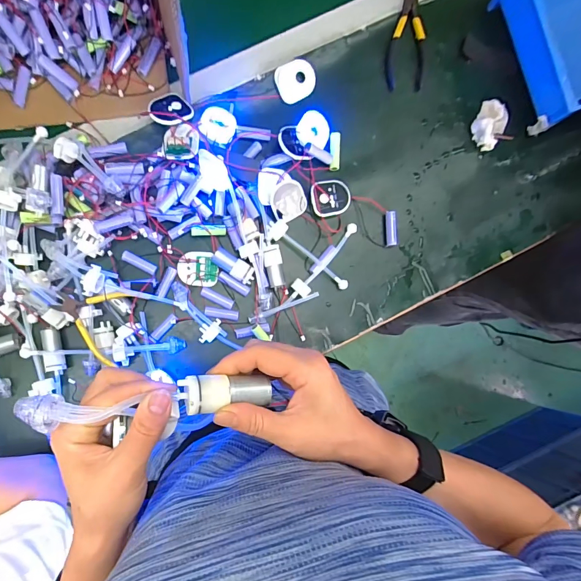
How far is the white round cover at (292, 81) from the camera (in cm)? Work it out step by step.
Opposite edges: (277, 90), (315, 71)
True span ≈ 6.2 cm
Apparent span = √((315 - 277)² + (90 - 71)²) = 42 px
Focal length ≈ 370 px
Distance from the camera = focal length · true span / apparent span = 370 · 6.2 / 42 = 54.6 cm
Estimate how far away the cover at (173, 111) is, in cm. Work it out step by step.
Opposite edges: (148, 109), (193, 109)
True span ≈ 6.3 cm
Apparent span = 193 - 148 = 45 px
Distance from the camera = focal length · true span / apparent span = 370 · 6.3 / 45 = 51.8 cm
